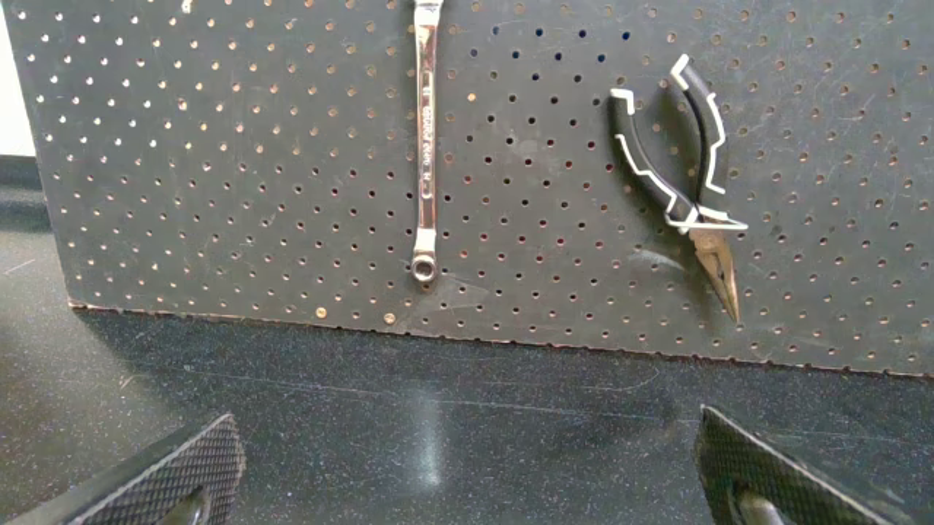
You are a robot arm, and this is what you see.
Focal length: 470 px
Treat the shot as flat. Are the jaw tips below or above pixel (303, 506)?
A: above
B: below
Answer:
A: above
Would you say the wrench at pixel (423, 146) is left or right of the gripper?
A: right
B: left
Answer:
B: left
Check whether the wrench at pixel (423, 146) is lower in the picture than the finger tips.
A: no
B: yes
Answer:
A: no
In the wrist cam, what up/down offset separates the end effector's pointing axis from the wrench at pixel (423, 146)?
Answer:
0.6cm up
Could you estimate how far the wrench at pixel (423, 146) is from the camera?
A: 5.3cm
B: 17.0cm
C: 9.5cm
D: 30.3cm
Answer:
D: 30.3cm
